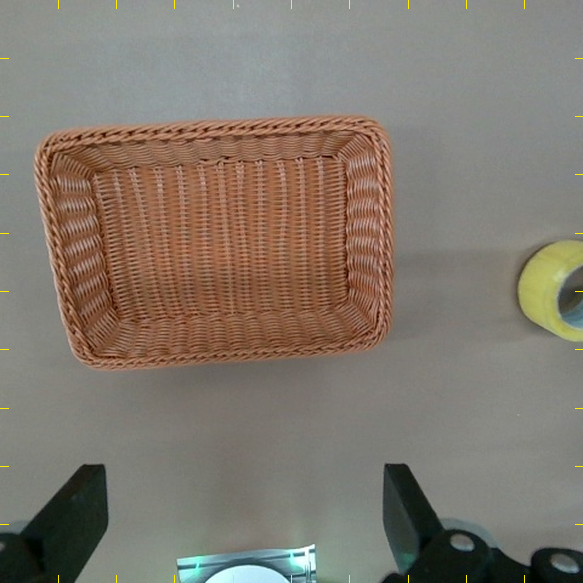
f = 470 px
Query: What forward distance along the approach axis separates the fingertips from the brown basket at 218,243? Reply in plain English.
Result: Looks like 375 mm.
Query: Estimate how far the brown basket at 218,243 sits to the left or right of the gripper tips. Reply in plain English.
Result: Maybe 55 mm to the left.
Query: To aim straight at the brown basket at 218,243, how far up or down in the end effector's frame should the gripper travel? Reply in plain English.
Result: Should be 90 mm up.
